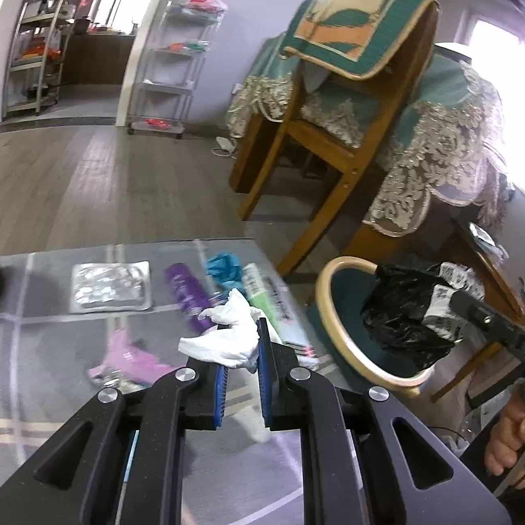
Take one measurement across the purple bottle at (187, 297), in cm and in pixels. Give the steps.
Real span ≈ 3.6 cm
Opposite edges: (177, 304), (204, 288)
Span in pixels = √((204 - 177)² + (304 - 288)²) = 31 px
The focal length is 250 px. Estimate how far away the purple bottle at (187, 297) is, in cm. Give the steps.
Distance from the camera = focal length × real span / span in pixels = 250 × 3.6 / 31 = 29.0 cm
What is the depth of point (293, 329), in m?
0.272
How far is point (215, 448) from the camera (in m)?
0.185
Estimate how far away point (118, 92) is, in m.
2.067
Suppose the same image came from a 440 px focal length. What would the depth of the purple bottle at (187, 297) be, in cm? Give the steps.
Distance from the camera = focal length × real span / span in pixels = 440 × 3.6 / 31 = 51.1 cm
